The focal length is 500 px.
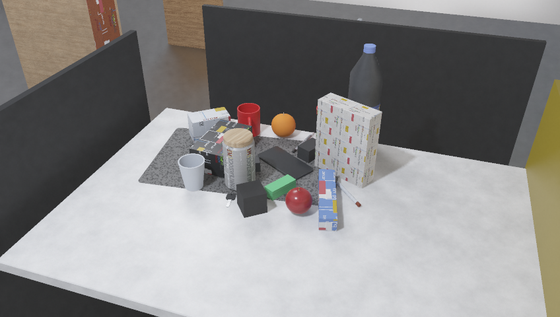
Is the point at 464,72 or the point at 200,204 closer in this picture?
the point at 200,204

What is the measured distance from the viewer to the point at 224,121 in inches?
56.60

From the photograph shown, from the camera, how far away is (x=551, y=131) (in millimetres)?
1175

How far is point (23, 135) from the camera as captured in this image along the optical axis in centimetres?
118.1

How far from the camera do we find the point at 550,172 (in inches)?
43.89

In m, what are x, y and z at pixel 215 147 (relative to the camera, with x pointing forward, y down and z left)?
(1.319, -0.029, 0.170)

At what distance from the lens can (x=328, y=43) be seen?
5.625ft

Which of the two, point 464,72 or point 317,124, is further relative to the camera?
point 464,72

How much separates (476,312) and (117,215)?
2.682ft

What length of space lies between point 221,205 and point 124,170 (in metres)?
0.315

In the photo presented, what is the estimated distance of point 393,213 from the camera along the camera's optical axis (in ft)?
3.955

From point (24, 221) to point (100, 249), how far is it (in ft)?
0.904

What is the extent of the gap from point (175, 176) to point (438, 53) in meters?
0.925

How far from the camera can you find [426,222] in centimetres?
117.8

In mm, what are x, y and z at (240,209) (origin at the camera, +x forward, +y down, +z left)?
(1215, 123, 97)

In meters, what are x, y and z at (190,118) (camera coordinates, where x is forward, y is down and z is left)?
(1.446, -0.116, 0.259)

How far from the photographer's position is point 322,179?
1.260 m

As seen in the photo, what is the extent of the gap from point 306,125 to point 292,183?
0.681m

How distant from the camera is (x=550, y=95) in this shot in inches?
49.04

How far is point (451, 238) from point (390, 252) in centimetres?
15.3
